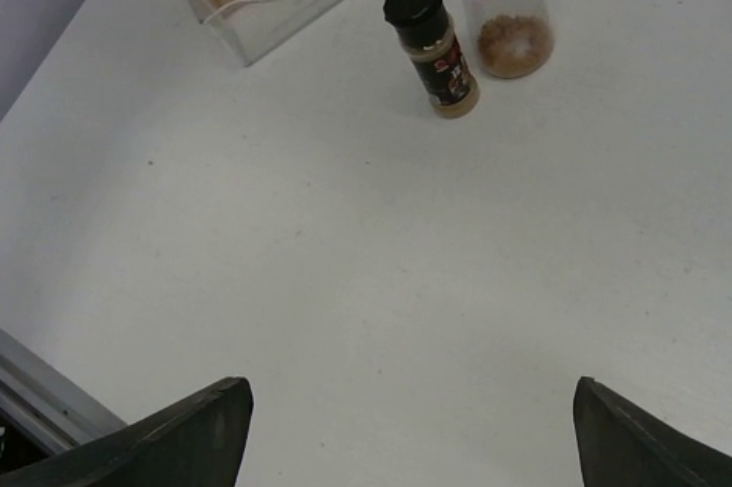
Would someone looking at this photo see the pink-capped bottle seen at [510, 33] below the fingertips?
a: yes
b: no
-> b
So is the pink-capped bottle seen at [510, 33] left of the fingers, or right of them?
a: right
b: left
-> a
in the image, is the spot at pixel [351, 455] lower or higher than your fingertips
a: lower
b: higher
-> a
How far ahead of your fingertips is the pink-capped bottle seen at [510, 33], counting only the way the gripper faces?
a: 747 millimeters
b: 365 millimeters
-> b
